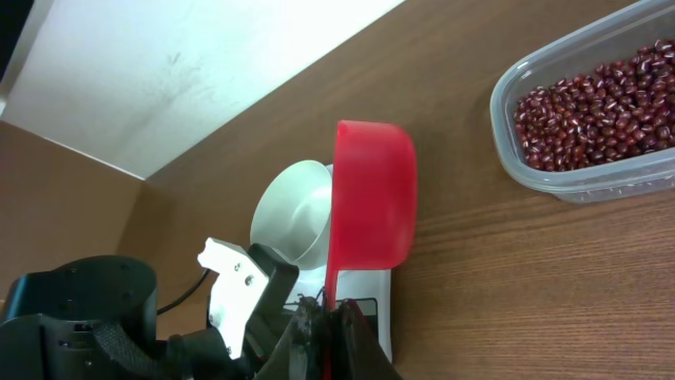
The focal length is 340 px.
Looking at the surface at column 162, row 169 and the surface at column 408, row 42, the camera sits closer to the surface at column 408, row 42.
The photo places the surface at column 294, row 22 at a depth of 586 mm.
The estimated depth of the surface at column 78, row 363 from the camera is 173 mm.
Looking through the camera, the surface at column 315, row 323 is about 76 mm away.
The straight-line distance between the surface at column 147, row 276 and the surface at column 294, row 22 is 510 mm.
